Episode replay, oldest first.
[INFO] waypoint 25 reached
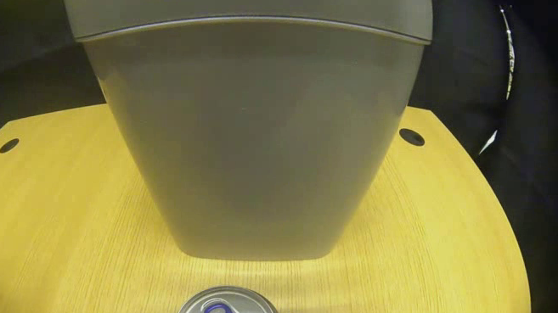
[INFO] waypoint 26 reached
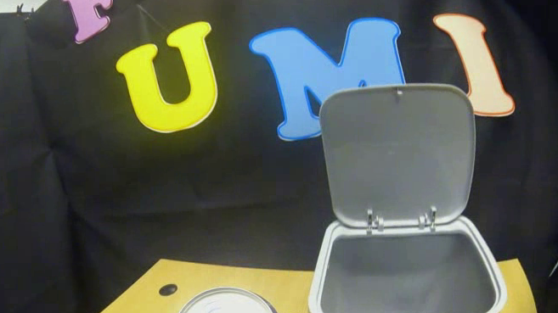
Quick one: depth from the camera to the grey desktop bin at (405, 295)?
0.343 m.
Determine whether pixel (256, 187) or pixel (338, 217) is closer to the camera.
Pixel (338, 217).
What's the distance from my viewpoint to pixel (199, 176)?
0.666 m.
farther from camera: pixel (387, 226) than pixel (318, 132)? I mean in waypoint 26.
No.
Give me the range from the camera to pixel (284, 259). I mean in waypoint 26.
0.685 m.
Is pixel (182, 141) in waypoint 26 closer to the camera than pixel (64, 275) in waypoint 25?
No.
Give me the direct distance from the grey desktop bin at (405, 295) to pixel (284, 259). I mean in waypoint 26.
0.401 m.
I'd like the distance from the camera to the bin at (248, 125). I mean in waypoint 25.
0.147 m.
